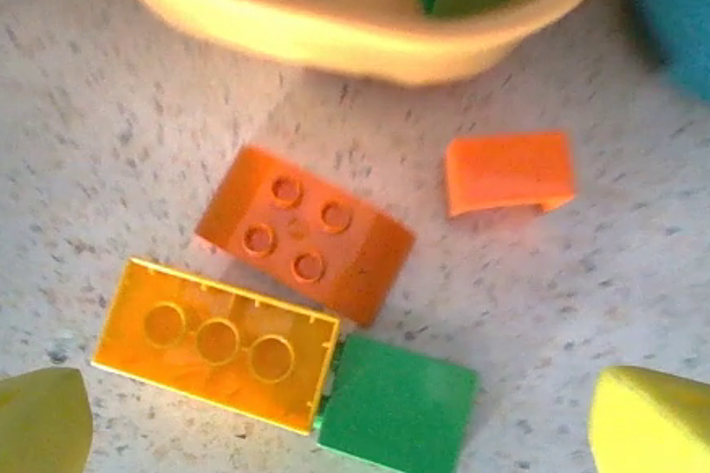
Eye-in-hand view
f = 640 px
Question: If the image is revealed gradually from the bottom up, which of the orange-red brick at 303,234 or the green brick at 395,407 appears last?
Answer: The orange-red brick

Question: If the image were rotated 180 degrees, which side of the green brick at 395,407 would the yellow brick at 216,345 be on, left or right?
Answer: Right

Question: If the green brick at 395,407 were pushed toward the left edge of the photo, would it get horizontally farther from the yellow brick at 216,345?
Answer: No

